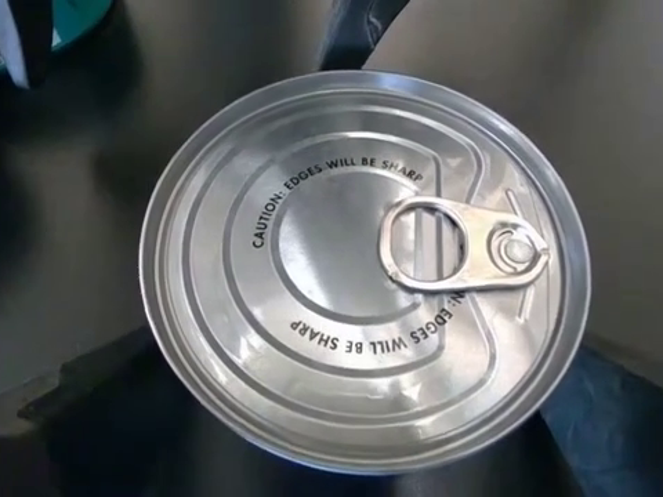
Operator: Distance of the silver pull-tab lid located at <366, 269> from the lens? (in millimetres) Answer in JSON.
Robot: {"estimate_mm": 77}
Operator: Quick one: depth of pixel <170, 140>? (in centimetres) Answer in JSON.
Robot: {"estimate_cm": 12.6}
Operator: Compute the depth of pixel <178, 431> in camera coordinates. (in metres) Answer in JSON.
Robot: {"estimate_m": 0.094}
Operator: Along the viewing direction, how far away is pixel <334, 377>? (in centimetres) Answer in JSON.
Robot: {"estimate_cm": 7.1}
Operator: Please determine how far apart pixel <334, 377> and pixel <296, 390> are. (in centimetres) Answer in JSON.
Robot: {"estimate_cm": 0.6}
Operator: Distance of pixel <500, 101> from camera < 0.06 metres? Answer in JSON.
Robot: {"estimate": false}
